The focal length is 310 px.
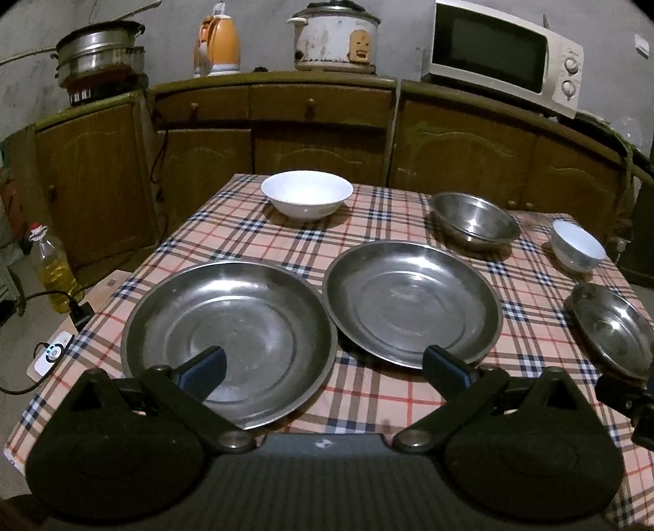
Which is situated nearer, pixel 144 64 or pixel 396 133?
pixel 396 133

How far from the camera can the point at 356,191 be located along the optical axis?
614 millimetres

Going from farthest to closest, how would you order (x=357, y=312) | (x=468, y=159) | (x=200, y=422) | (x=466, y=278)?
1. (x=468, y=159)
2. (x=466, y=278)
3. (x=357, y=312)
4. (x=200, y=422)

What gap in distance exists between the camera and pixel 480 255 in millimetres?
456

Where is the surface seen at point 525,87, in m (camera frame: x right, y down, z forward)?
(0.547, -0.523, 0.574)

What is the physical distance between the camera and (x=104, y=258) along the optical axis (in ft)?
3.108

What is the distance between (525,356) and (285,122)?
76.6cm

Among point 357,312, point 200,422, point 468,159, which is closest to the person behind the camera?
point 200,422

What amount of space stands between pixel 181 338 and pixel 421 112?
0.711 metres

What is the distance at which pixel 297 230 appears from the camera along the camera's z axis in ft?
1.559

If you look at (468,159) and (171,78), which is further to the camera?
(171,78)

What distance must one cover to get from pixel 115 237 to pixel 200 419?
1.167 metres

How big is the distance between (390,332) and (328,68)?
80.3 centimetres

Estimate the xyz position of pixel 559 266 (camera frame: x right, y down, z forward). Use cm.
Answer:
(44.7, -2.3, 45.5)

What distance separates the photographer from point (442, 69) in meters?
0.622

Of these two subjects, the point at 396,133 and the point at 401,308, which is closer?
the point at 401,308

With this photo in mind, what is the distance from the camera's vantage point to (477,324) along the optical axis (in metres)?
0.320

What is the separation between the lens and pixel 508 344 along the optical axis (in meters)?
0.306

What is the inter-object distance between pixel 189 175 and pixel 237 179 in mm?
365

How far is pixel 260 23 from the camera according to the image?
36.67 inches

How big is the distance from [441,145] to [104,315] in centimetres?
78.4

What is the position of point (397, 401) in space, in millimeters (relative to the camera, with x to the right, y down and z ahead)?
(66, 111, 256)

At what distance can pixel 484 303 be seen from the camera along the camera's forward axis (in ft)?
1.104
